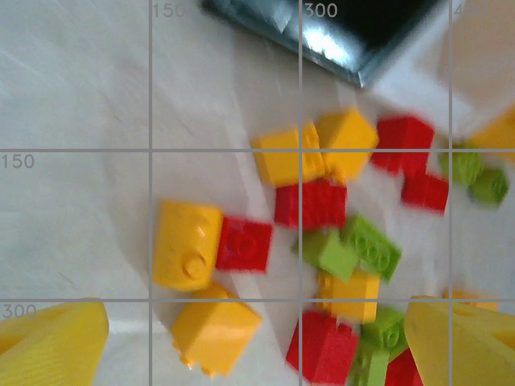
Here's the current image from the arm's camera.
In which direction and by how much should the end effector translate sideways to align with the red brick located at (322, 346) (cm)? 4.6 cm right.
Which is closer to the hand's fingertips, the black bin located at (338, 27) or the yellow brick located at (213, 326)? The yellow brick.
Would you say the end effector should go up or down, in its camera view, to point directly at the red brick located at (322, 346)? Down.
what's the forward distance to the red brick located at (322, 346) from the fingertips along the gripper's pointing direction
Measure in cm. 7.7 cm.
